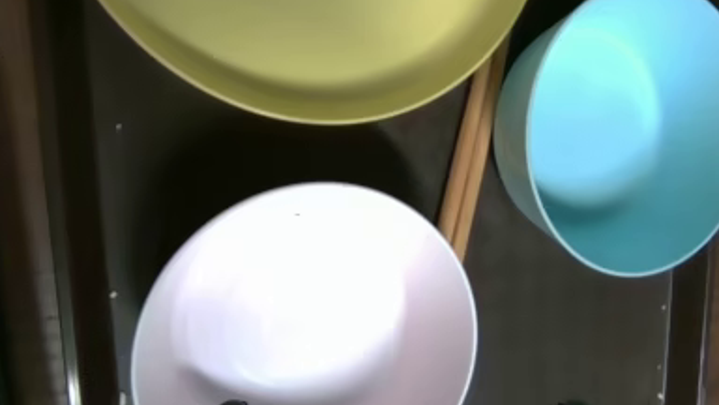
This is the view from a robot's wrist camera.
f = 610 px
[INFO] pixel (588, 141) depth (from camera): 283 millimeters.
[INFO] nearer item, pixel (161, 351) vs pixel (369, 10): Pixel (161, 351).
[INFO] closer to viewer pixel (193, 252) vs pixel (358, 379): Pixel (193, 252).
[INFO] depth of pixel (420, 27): 252 millimeters.
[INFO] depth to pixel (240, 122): 234 millimeters.
